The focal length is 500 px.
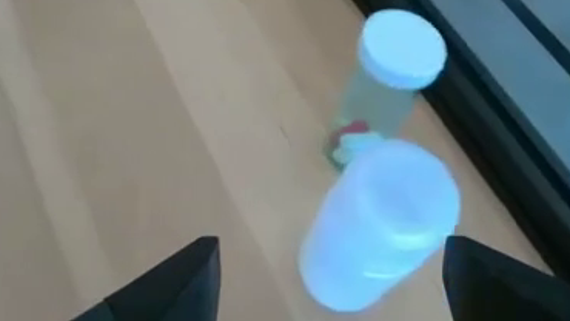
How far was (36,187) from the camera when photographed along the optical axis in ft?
0.572

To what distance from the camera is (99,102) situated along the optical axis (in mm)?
196

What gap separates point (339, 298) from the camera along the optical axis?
0.526ft

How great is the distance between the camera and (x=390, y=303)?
0.171 meters

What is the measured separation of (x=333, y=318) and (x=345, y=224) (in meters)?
0.048

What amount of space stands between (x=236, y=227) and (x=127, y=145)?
0.052 meters

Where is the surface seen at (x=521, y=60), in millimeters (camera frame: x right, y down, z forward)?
(716, -300, 1509)

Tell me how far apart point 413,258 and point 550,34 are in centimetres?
173.5

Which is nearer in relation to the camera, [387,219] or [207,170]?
[387,219]

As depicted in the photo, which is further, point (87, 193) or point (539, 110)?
point (539, 110)

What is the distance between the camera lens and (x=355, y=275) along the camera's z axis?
0.145m

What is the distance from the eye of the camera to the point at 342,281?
0.151 m

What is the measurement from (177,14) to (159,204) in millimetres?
94

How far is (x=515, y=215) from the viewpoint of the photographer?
0.197 m

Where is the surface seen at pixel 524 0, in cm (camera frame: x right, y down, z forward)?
(79.7, -52.9, 166.4)

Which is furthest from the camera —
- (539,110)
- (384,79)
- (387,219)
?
(539,110)

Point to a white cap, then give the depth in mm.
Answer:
(395, 74), 149 mm

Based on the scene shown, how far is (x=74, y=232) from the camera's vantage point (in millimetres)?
168
